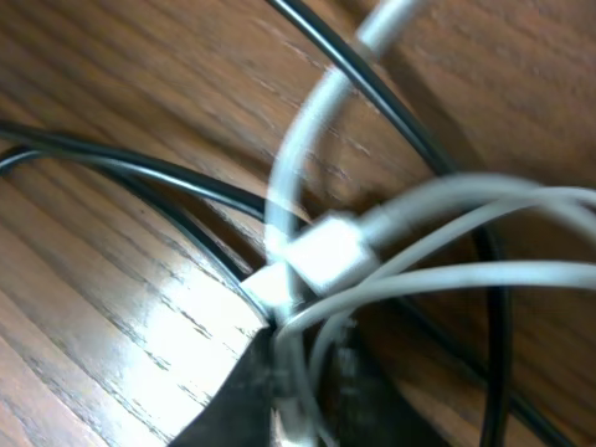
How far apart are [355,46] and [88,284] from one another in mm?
93

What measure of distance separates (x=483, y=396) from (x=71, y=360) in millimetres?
112

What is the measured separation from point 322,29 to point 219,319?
0.243ft

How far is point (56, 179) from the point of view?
10.8cm

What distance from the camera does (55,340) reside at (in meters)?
0.116

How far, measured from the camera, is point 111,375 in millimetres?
114

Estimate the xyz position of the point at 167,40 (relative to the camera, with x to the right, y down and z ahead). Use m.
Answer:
(-0.032, -0.044, 0.096)

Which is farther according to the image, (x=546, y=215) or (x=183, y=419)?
(x=183, y=419)

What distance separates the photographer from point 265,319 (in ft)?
0.326

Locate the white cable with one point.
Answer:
(487, 193)

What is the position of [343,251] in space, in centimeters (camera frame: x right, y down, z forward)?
(1.0, 0.6, 8.8)

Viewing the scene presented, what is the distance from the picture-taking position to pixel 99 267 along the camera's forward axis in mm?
110

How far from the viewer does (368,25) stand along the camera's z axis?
8.7 centimetres

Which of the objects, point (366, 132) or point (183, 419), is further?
point (183, 419)

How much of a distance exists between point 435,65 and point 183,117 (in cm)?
5.9

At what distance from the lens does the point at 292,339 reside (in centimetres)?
9.5

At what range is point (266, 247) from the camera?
0.325ft
